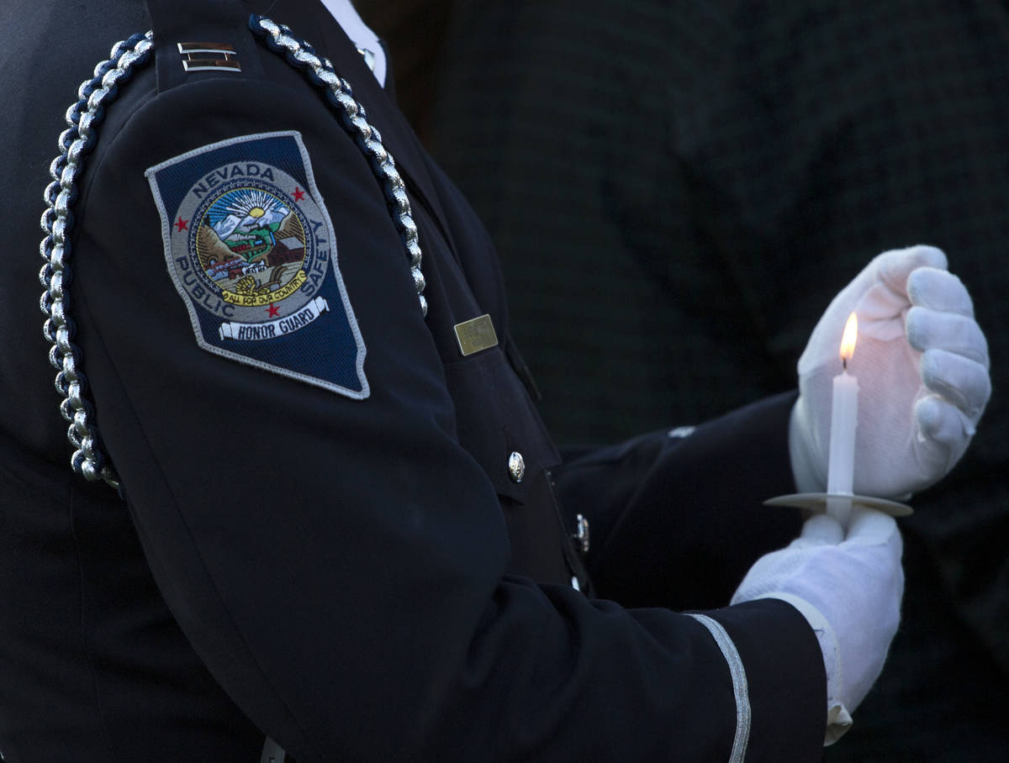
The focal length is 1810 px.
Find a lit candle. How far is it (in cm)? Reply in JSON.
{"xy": [842, 431], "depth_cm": 83.1}
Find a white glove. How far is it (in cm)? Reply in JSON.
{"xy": [896, 377], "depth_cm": 92.6}
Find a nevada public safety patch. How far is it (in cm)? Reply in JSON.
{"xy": [259, 259], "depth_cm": 66.6}
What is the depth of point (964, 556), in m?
1.249
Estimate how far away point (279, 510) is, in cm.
65.9
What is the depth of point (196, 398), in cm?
65.7
